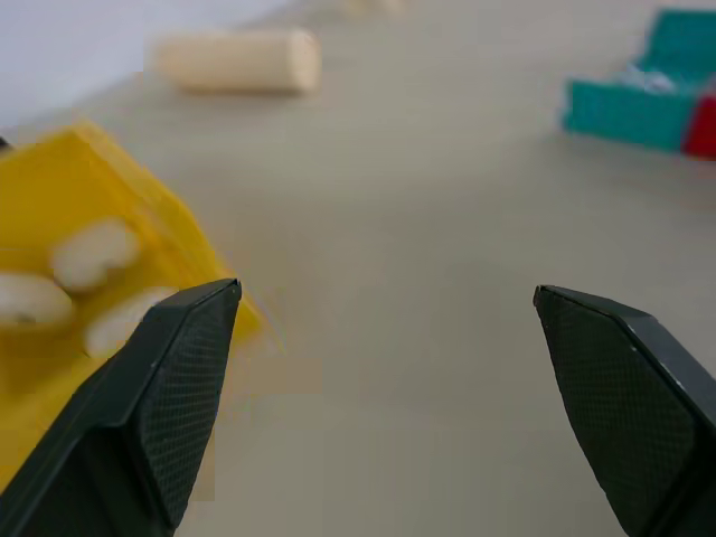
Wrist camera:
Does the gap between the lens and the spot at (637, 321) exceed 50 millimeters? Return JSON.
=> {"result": true}
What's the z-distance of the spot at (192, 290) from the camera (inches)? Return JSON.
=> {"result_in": 3.6}
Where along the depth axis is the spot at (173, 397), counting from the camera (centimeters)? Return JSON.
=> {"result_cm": 6.5}
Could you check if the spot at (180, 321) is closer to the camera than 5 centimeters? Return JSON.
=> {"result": false}
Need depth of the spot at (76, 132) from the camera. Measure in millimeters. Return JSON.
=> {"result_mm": 257}
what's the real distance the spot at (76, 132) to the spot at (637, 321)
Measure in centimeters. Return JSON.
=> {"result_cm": 29.6}
